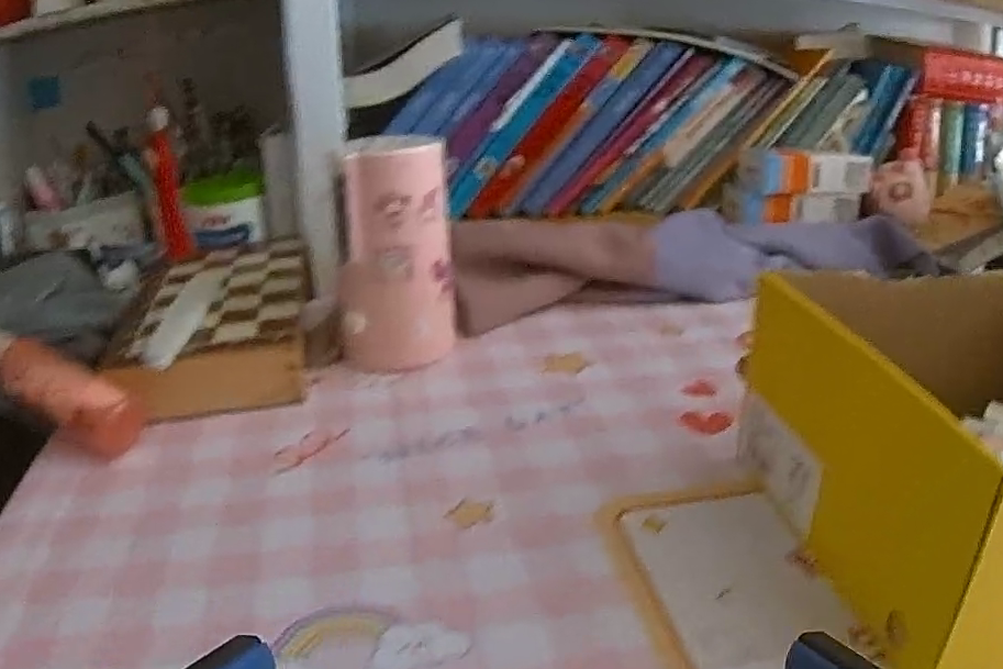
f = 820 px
1. How long is the pink cylinder @ (398, 298) in reality?
[a] 148.9 cm [b] 16.3 cm [c] 71.3 cm [d] 34.1 cm
b
2. What width must the gripper clear to close on the pink cylinder @ (398, 298)?
[a] 7.1 cm [b] 10.2 cm
a
3. What depth does the camera see the pink cylinder @ (398, 298) at?
[a] 30.7 cm [b] 55.3 cm [c] 99.8 cm
b
4. Who's closer to the camera, the yellow cardboard box @ (990, 570) or the chessboard box @ (245, 357)?
[a] the yellow cardboard box [b] the chessboard box
a
